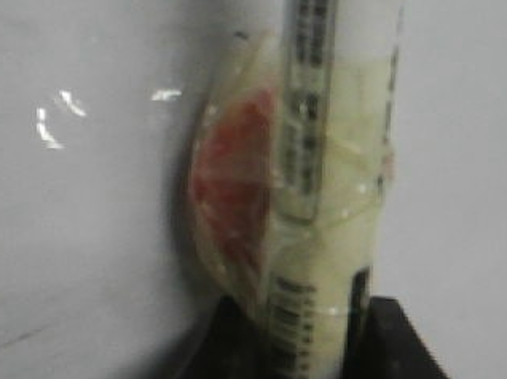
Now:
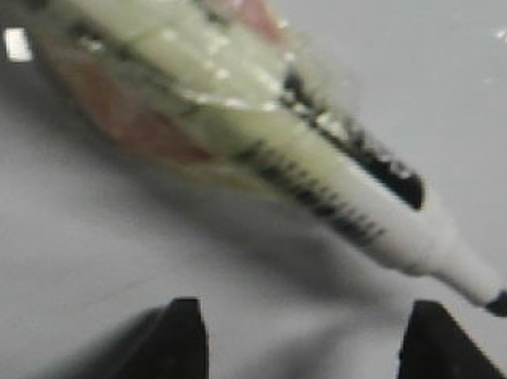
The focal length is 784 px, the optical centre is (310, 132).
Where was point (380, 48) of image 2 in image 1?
[468, 185]
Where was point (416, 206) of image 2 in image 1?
moved
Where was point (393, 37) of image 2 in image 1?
[480, 174]
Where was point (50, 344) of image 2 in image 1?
out of view
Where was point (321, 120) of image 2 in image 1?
moved
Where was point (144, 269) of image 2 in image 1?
out of view
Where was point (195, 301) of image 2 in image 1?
on the gripper
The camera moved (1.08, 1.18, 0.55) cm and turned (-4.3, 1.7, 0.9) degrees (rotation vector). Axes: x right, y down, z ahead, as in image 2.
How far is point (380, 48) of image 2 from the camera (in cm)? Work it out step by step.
Match in image 1: (468, 185)
Lens distortion: small
With the camera's turn undone = (468, 185) rotated by (4.3, -1.7, -0.9) degrees = (444, 124)
Parallax in y = 124 - 48 = 76 px
Pixels from centre = 124 - 132 = -8 px
Depth = (focal length * move down - pixels from centre * move ahead) / parallax = (784 * 1.18 - (-8) * 0.55) / 76 = (925.12 - (-4.4)) / 76 = 929.52 / 76 = 12.2 cm
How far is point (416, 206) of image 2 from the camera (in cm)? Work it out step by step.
Match in image 1: it moved, so can't triangulate
Depth ≈ 11.1 cm
